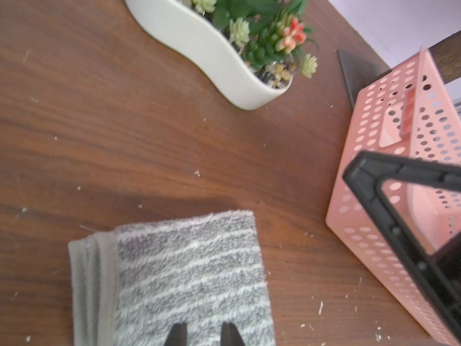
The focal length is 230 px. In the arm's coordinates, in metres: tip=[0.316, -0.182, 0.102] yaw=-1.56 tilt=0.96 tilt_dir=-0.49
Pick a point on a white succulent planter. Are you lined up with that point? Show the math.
White succulent planter: pixel (166, 19)
Spot straight below the gripper: (153, 314)
Offset right in the picture ≈ -0.013 m (measured parallel to the ground, though from here the point appears right of the landing spot)
Offset up in the picture ≈ 0.189 m
Picture right, in the arm's axes = (cos(yaw), sin(yaw)) = (cos(-1.56), sin(-1.56)) = (0.011, -1.000)
Picture up, in the arm's axes = (-sin(yaw), cos(yaw)) = (1.000, 0.011)
Move = offset right × picture right + offset up × picture up = -0.013 × (0.011, -1.000) + 0.189 × (1.000, 0.011) = (0.189, 0.015) m
New position = tip + move = (0.316, -0.182) + (0.189, 0.015) = (0.505, -0.167) m
Length of the move = √(0.189² + 0.015²) = 0.190 m
Lined up (within 0.02 m)? 0.190 ≥ 0.02, so no
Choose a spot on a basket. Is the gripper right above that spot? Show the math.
Basket: pixel (405, 119)
Spot straight below the gripper: (153, 314)
Offset right in the picture ≈ 0.224 m
Offset up in the picture ≈ 0.162 m
Picture right, in the arm's axes = (cos(yaw), sin(yaw)) = (cos(-1.56), sin(-1.56)) = (0.011, -1.000)
Picture up, in the arm's axes = (-sin(yaw), cos(yaw)) = (1.000, 0.011)
Move = offset right × picture right + offset up × picture up = 0.224 × (0.011, -1.000) + 0.162 × (1.000, 0.011) = (0.164, -0.222) m
New position = tip + move = (0.316, -0.182) + (0.164, -0.222) = (0.480, -0.404) m
Length of the move = √(0.164² + (-0.222)²) = 0.276 m
Lined up (within 0.02 m)? 0.276 ≥ 0.02, so no
